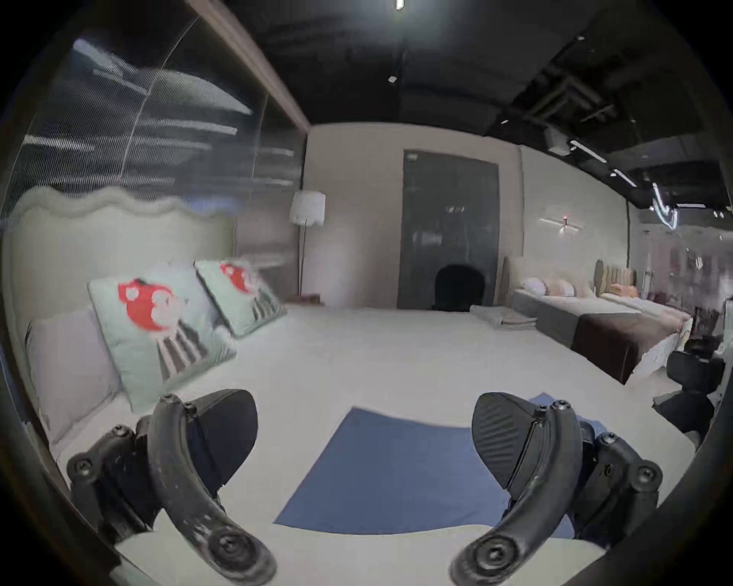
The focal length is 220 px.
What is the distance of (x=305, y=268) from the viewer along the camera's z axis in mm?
2894

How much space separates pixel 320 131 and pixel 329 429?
3.471 m

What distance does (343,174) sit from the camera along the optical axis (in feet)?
8.714

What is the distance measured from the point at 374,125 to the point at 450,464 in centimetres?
347.1

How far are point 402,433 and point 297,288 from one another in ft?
8.601

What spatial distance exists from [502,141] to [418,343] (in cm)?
348.1

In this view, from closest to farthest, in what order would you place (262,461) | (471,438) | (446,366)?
1. (262,461)
2. (471,438)
3. (446,366)

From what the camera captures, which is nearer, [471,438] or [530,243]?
[471,438]

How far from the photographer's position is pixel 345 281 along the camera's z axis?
2903mm

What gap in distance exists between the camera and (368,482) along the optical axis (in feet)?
0.862

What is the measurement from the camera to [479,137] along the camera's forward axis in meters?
2.388

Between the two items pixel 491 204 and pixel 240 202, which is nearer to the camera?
pixel 240 202

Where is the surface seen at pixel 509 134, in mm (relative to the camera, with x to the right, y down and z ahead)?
(2254, -2519, 2339)

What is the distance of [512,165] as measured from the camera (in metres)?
2.424

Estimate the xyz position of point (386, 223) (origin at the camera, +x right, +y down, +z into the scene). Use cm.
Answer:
(25.5, -90.6, 274.6)

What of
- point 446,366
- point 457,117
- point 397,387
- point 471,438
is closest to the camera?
point 471,438

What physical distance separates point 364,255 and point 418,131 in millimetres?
1989

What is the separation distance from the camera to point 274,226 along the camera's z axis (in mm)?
2112

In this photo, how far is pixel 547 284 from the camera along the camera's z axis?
218.8cm

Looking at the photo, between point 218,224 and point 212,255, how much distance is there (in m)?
0.217

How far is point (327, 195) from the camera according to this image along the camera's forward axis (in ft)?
8.927

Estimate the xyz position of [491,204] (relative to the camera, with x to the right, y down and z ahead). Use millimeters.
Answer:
(1760, -1249, 2588)

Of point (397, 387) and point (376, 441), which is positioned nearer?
point (376, 441)
